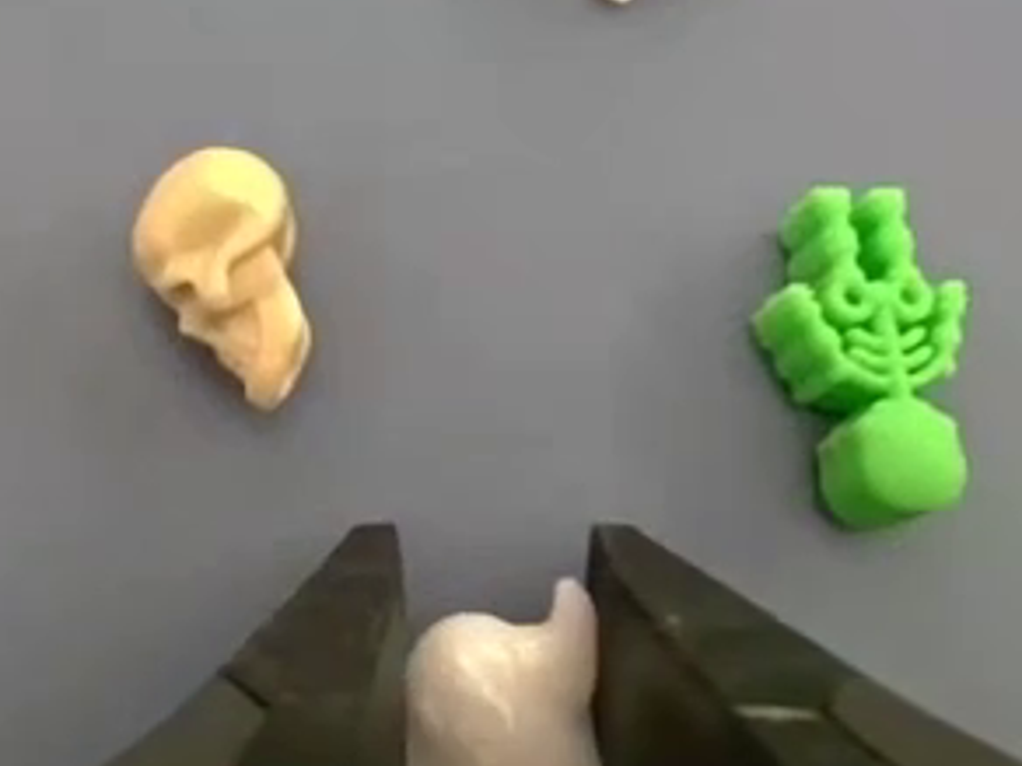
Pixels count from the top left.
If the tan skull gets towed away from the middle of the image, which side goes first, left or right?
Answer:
left
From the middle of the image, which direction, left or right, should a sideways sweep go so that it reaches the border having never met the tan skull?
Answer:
right
